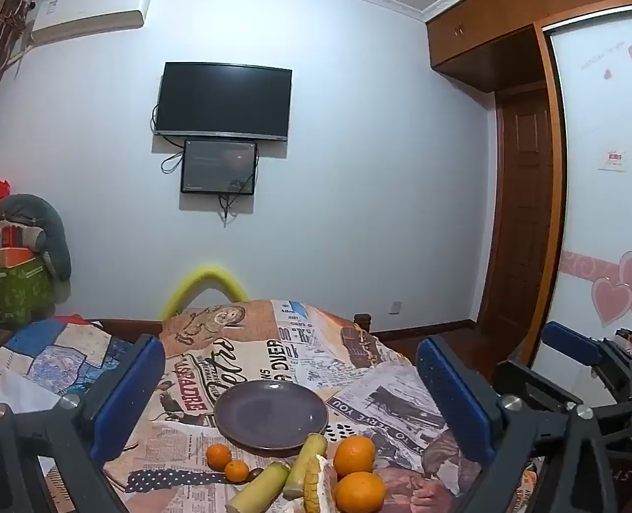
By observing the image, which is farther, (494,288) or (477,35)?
(494,288)

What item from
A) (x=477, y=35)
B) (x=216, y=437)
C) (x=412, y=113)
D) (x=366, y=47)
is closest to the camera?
(x=216, y=437)

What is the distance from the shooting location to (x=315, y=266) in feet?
6.038

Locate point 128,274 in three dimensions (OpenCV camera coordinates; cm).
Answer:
(-105.9, 11.0, 148.2)

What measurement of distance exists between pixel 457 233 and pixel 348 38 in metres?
1.623

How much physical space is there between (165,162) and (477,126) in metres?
2.307

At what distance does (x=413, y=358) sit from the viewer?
189.2 cm

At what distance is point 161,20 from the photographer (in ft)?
4.043

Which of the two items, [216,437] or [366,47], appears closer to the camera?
[216,437]

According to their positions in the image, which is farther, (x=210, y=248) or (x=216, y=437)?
(x=210, y=248)

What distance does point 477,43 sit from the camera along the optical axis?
1.336 metres

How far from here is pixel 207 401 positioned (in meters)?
0.485

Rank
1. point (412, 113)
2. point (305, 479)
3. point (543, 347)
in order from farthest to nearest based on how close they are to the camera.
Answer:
1. point (412, 113)
2. point (543, 347)
3. point (305, 479)

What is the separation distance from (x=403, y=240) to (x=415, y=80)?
115.2cm

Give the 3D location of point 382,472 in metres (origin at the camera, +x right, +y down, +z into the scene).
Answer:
(0.102, 0.312, 0.350)

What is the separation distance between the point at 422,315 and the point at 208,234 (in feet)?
5.466

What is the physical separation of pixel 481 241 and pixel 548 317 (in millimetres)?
1257

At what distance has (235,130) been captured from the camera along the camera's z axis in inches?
57.73

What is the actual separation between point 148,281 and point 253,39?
5.135 feet

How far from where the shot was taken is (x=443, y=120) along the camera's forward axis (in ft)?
6.409

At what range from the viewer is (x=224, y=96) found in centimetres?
141.2

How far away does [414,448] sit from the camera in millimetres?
415

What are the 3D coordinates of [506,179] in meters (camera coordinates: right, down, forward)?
(1.529, -0.599, 2.021)
